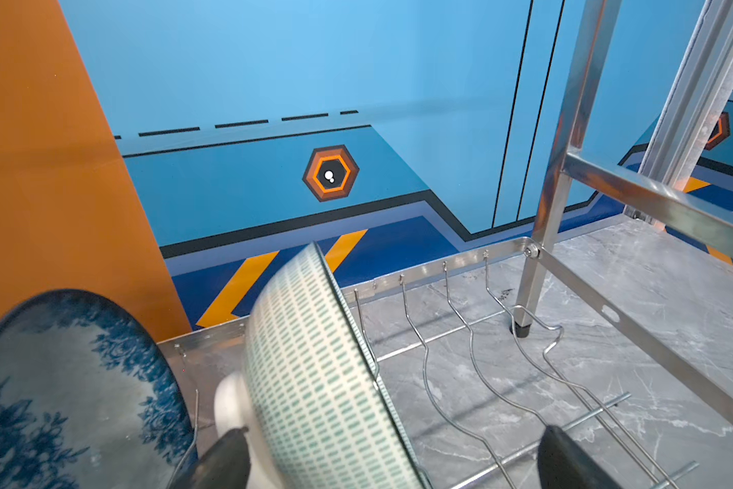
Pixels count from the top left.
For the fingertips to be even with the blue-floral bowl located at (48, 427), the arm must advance 0.032 m.
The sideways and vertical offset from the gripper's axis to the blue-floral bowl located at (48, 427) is 0.142 m to the left and 0.035 m down.
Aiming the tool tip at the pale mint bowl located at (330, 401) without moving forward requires 0.020 m to the left and 0.005 m up.
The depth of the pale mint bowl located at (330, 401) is 0.101 m.
